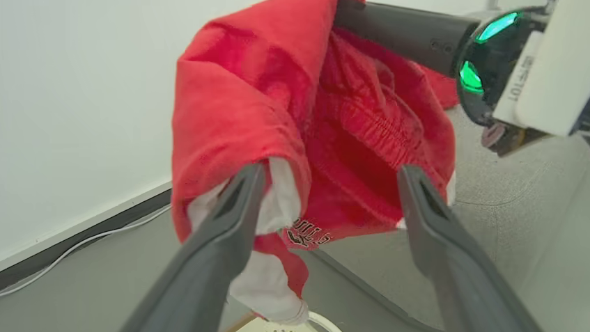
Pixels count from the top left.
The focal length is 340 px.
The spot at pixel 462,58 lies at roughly 14.3 cm from the camera.
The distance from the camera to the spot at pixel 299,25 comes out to 14.8 cm.
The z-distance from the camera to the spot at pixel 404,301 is 50.1 cm.
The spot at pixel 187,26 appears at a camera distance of 77.3 cm.
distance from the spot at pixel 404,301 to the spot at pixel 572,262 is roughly 46.5 cm
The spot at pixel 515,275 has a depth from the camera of 41.7 cm.
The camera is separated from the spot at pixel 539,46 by 10.7 cm.
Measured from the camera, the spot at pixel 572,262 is 67.5 cm away.
